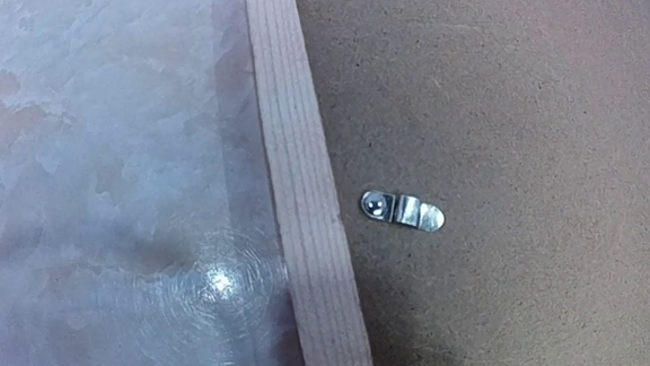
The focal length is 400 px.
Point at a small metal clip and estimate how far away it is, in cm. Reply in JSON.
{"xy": [407, 211], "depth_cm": 10.8}
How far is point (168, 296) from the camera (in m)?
0.104
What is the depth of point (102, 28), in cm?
12.4
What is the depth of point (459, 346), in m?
0.101
